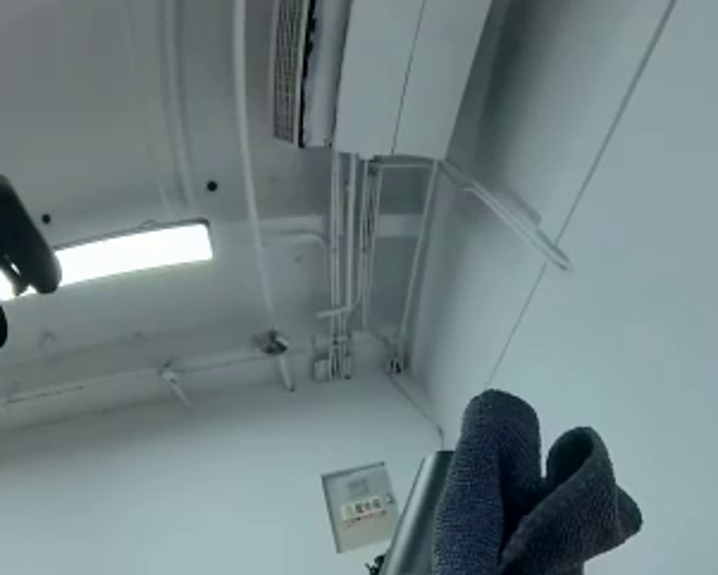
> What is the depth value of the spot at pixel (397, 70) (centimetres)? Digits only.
147.6
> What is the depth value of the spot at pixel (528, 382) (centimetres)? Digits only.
140.4
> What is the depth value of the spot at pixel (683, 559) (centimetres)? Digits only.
54.6
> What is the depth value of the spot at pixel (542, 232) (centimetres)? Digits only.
131.2
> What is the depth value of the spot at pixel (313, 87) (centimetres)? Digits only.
154.3
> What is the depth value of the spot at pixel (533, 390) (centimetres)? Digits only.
136.1
